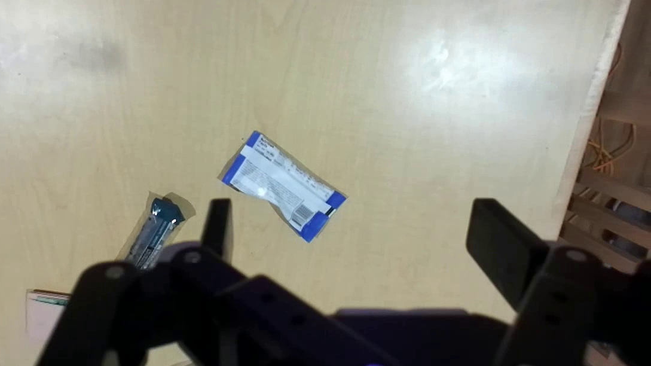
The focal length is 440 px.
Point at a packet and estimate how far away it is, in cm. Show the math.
Pixel: (286, 185)
Edge pixels: (236, 153), (327, 222)
Apparent size = √((327 − 236)² + (222 − 153)²) = 114 px
Actual size ≈ 13.9 cm
Distance = focal length × actual size ÷ apparent size = 440 × 13.9 ÷ 114 = 53.6 cm
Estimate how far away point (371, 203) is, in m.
0.54
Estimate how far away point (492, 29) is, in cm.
47.9
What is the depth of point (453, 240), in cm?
56.1
